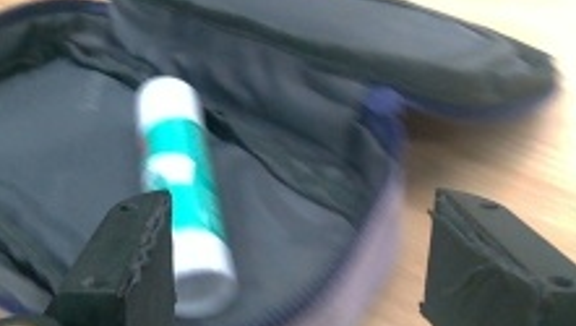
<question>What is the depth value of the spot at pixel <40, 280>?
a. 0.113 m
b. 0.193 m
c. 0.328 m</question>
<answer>b.</answer>
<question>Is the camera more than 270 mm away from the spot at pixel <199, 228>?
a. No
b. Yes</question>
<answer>a.</answer>
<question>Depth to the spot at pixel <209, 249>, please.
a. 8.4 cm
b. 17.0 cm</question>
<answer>b.</answer>
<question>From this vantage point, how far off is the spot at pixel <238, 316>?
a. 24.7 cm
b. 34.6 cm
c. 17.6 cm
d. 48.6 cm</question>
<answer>c.</answer>
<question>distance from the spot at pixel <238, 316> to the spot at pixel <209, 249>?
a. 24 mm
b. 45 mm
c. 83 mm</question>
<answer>a.</answer>
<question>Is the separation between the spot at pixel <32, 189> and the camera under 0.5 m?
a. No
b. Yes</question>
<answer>b.</answer>
